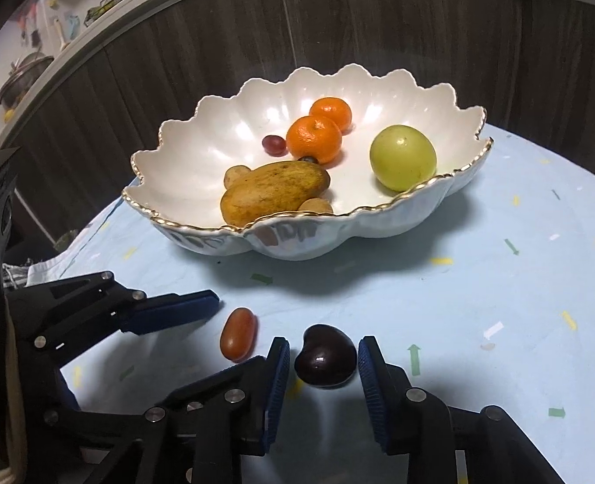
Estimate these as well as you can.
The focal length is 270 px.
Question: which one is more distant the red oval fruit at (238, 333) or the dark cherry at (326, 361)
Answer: The red oval fruit

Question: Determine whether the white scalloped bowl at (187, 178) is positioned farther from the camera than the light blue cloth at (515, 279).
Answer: Yep

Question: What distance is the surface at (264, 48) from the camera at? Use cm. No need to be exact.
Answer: 40 cm

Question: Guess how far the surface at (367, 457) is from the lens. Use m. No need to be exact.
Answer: 0.09 m

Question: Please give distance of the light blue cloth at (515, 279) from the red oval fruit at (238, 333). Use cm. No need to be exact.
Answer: 17 cm

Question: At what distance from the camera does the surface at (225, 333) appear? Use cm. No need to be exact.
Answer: 13 cm

